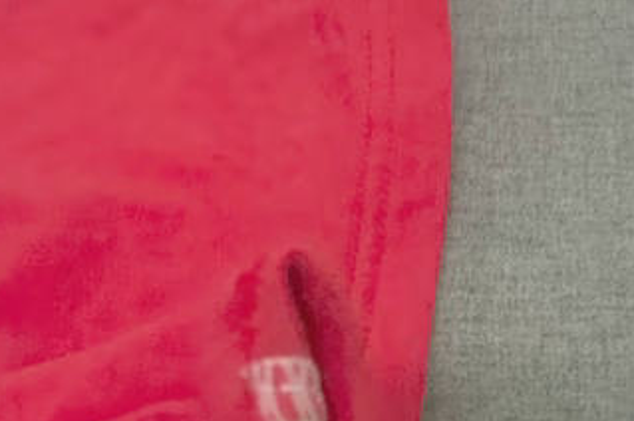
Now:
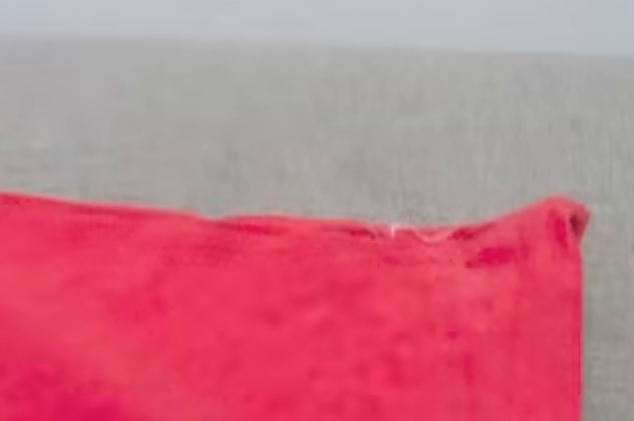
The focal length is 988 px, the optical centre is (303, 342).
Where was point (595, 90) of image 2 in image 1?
out of view
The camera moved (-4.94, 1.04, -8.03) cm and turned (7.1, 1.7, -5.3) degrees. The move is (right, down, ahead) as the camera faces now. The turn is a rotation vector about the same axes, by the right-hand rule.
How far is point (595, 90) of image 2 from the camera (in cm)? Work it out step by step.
Same point in image 1: out of view, so can't triangulate
Estimated depth ≈ 38.3 cm
